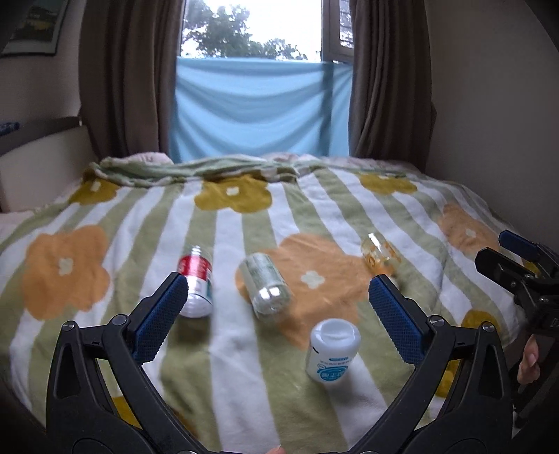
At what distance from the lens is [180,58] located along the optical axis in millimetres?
856

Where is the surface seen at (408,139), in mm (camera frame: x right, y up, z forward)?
(822, 474, 1143)

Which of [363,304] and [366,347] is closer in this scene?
[366,347]

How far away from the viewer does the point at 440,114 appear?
956 mm

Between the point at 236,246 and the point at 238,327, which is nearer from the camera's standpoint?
the point at 238,327

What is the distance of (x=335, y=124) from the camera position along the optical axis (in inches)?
48.49

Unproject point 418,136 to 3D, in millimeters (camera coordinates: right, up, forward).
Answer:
(900, 507, 1126)

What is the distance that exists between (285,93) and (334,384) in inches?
50.00

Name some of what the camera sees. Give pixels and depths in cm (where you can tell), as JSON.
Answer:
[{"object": "red-and-white cup", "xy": [196, 286], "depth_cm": 28.6}, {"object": "green label", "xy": [267, 285], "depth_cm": 29.5}, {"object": "blue label", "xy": [333, 373], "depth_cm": 19.7}, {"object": "clear yellowish glass", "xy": [378, 253]}]

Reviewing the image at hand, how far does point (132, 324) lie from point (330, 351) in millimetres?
199

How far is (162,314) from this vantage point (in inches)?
3.09

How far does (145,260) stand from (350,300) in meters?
0.415

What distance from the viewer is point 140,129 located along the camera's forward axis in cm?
81.7

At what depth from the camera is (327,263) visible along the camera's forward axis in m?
0.419

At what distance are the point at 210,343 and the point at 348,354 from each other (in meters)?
0.186

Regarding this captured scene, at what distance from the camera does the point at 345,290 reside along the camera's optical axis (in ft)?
1.146

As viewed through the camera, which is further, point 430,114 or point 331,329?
point 430,114

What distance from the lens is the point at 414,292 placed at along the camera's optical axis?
33.0 cm
